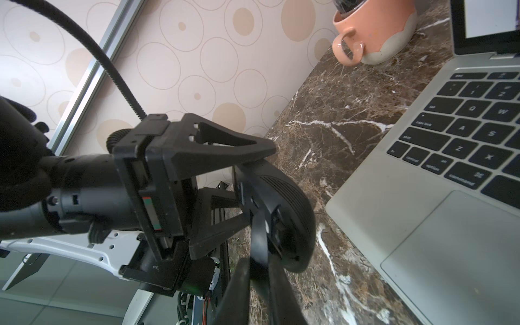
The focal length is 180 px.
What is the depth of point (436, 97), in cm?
19.2
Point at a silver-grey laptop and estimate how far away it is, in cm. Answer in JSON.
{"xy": [425, 208], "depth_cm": 15.4}
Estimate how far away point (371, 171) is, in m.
0.21
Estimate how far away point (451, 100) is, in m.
0.18
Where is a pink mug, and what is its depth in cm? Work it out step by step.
Position in the image: (376, 31)
Edge pixels: (339, 33), (413, 33)
Apparent size = 413 − 339 = 74 px
Actual size ≈ 10.4 cm
Depth = focal length × actual size ÷ apparent size = 180 × 10.4 ÷ 74 = 25.3 cm
